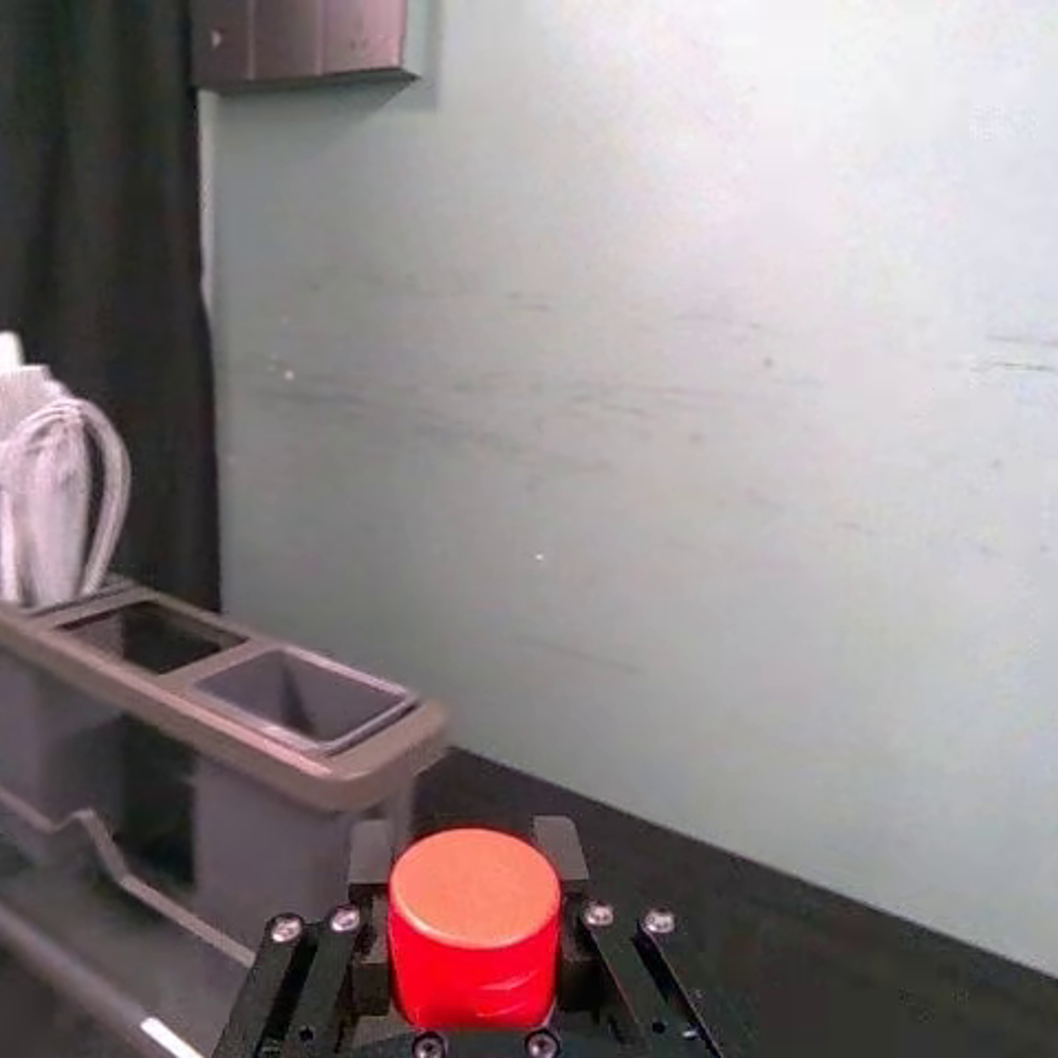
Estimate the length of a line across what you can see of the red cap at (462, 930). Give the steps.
Actual span ≈ 2.4 cm
Opposite edges: (389, 930), (563, 930)
Span in the image = 563 - 389 = 174 px
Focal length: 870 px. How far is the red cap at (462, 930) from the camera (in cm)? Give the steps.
Distance = focal length · actual span / span in the image = 870 · 2.4 / 174 = 12.0 cm
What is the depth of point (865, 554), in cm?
68.2
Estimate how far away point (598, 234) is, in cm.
73.1
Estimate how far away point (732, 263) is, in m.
0.68
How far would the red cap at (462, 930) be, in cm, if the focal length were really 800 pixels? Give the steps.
Distance = focal length · actual span / span in the image = 800 · 2.4 / 174 = 11.0 cm
